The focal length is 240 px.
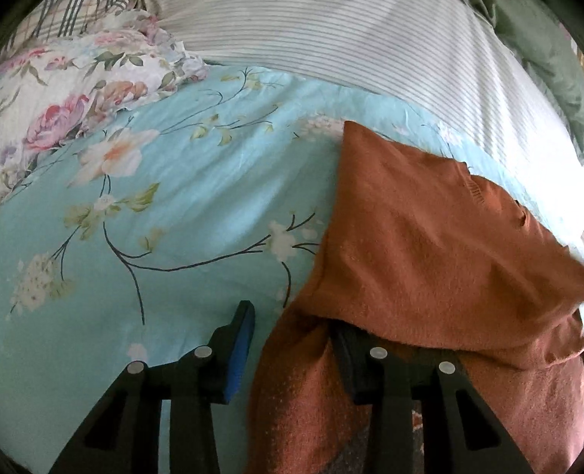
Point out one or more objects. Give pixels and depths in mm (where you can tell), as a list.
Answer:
- green cloth (551, 56)
- light blue floral bedsheet (174, 204): 142 mm
- floral quilt (67, 91)
- rust-orange knit garment (429, 235): 143 mm
- striped white cover (372, 48)

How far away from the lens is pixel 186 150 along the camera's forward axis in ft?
0.588

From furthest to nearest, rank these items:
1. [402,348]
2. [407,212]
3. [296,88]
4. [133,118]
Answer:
[296,88]
[133,118]
[407,212]
[402,348]

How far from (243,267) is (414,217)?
0.121 m

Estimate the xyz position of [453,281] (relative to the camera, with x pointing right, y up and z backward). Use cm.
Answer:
(10.8, -2.8, -12.7)

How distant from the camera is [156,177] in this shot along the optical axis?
15.7cm

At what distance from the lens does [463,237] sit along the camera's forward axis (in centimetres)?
15.4

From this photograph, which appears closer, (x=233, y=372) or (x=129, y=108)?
(x=233, y=372)

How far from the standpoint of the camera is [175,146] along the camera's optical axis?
0.596 feet

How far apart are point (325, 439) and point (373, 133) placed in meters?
0.238

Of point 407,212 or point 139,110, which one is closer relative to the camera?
point 407,212

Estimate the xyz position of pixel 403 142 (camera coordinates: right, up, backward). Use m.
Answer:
(0.138, 0.118, -0.251)

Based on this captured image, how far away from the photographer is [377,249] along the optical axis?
125 mm

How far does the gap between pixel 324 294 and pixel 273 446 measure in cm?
7.5

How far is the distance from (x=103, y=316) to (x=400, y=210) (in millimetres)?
193

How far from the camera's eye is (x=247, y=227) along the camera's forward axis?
0.474ft

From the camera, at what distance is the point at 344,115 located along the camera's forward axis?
0.850 feet

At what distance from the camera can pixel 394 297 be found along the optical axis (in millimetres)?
112
